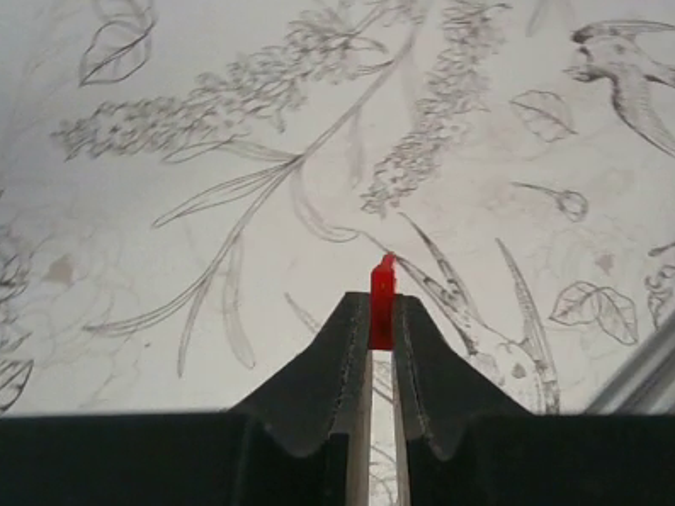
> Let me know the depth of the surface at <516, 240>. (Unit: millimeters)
about 389 mm
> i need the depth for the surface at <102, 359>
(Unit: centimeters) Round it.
about 31 cm
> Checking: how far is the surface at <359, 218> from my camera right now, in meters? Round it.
about 0.36 m
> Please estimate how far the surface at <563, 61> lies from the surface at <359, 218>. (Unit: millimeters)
about 182 mm
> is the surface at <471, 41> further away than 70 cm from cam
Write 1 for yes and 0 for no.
0
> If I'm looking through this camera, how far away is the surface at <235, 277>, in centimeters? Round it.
about 34 cm
